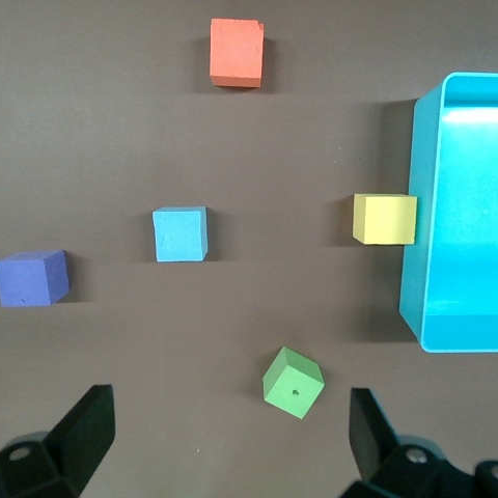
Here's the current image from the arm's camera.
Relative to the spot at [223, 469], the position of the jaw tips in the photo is higher.
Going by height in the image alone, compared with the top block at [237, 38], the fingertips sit lower.
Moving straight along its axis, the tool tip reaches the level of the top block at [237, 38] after 32.0 cm.
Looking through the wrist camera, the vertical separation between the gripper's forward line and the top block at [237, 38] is 26.4 cm up.
